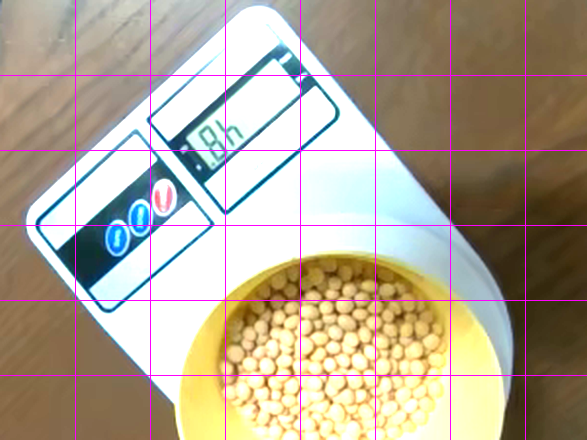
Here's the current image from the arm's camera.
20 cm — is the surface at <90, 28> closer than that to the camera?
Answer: no
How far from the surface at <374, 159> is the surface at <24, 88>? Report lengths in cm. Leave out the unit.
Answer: 16.6
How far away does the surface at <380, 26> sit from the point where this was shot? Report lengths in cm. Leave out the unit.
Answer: 28.3
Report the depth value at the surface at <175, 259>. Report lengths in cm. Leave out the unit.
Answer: 28.6
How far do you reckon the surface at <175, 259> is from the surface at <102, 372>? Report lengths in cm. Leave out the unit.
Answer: 8.3
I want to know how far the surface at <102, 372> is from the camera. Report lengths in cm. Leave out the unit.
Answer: 32.2
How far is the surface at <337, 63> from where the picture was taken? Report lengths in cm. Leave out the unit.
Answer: 28.7
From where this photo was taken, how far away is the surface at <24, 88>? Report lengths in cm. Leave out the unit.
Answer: 29.7
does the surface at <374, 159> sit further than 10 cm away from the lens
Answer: yes
